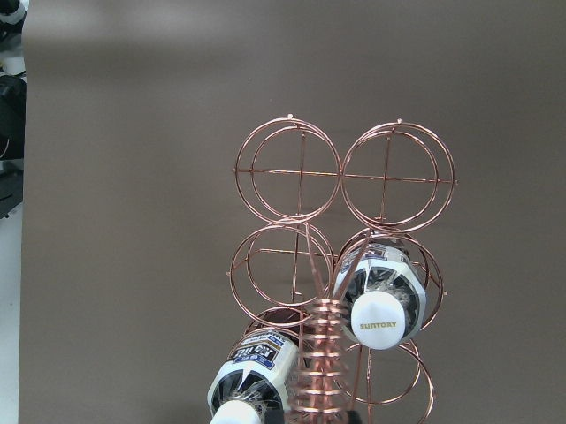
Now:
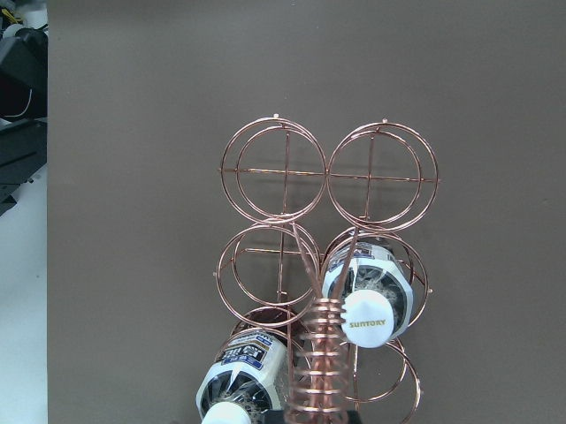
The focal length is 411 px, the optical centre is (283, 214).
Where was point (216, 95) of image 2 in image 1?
[179, 153]
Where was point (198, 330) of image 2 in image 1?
[158, 362]
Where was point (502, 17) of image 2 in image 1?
[430, 96]
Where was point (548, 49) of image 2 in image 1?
[468, 125]
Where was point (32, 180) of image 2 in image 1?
[8, 215]
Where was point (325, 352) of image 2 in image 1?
moved
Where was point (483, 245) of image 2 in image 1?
hidden
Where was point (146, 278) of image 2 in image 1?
[112, 314]
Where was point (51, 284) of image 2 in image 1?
[24, 318]
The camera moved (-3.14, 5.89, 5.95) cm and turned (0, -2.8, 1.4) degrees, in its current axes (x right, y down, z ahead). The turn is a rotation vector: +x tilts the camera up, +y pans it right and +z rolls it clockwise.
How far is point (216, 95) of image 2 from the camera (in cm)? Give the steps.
In image 1: (179, 153)
Lens distortion: small
Corrected for the turn = (179, 153) rotated by (0, 2.8, -1.4) degrees = (199, 156)
Disparity in y = 156 - 95 = 61 px
Pixels from centre = 156 - 214 = -58 px
Depth = (focal length × move down - pixels from centre × move ahead) / disparity = (411 × 5.89 - (-58) × 5.95) / 61 = (2420.79 - (-345.1)) / 61 = 2765.89 / 61 = 45.3 cm
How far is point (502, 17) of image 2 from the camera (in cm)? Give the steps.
In image 1: (430, 96)
Lens distortion: small
Corrected for the turn = (430, 96) rotated by (0, 2.8, -1.4) degrees = (450, 90)
Disparity in y = 90 - 17 = 73 px
Pixels from centre = 90 - 214 = -124 px
Depth = (focal length × move down - pixels from centre × move ahead) / disparity = (411 × 5.89 - (-124) × 5.95) / 73 = (2420.79 - (-737.8)) / 73 = 3158.59 / 73 = 43.3 cm
